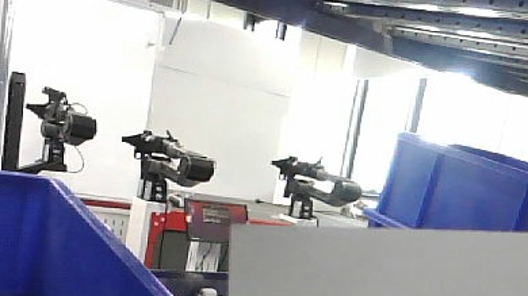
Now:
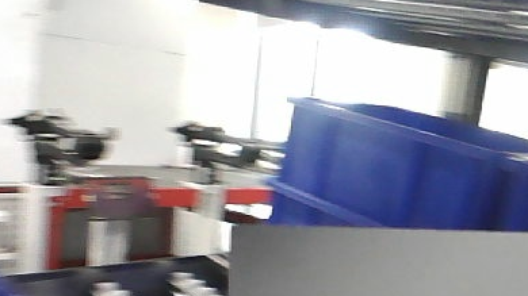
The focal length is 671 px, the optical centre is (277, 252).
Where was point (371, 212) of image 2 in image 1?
hidden
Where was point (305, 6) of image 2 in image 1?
[417, 46]
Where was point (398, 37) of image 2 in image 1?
[508, 85]
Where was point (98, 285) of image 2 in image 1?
[203, 290]
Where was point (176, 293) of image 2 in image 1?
out of view
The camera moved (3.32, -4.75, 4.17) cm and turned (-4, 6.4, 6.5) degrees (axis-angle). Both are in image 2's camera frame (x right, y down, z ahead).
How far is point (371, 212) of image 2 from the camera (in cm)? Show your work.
In image 1: hidden, so can't triangulate
Depth ≈ 108.5 cm
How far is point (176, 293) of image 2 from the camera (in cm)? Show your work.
In image 1: out of view, so can't triangulate
Depth ≈ 117.9 cm
